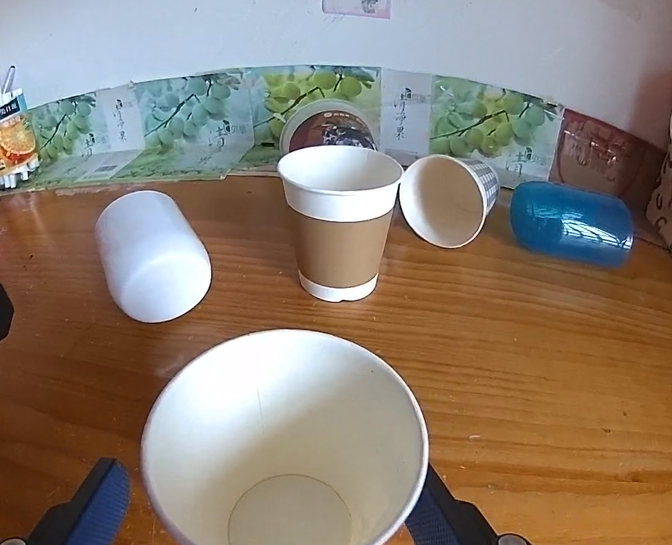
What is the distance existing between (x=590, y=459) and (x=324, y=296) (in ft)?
0.62

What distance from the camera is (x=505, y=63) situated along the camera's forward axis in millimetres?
396

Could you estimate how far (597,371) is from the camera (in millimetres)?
227

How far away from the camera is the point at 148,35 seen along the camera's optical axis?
416 mm

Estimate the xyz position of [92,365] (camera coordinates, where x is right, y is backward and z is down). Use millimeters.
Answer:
(-144, -210, 52)

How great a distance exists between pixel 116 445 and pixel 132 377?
0.04 metres

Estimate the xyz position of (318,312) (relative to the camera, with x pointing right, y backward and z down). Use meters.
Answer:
(-0.011, -0.255, 0.025)

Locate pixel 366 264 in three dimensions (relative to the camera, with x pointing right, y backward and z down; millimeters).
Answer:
(18, -247, -5)

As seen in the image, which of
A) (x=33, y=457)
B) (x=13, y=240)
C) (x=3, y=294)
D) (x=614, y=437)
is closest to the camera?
(x=3, y=294)

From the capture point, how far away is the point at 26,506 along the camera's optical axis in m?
0.13

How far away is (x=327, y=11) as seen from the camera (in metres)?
0.39

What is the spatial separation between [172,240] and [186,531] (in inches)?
7.08

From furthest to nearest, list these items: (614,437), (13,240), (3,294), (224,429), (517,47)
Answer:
1. (517,47)
2. (13,240)
3. (614,437)
4. (224,429)
5. (3,294)

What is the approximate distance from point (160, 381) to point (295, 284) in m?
0.11

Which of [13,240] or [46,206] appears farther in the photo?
[46,206]

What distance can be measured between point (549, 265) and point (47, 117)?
666 millimetres

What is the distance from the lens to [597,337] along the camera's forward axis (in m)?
0.25

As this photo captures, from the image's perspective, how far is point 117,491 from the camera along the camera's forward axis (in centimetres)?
8.4

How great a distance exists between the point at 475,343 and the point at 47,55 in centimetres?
62.5

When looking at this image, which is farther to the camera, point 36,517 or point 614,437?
point 614,437

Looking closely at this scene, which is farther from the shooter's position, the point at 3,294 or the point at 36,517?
the point at 36,517

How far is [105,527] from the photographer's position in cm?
7.3

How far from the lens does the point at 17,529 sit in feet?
0.40
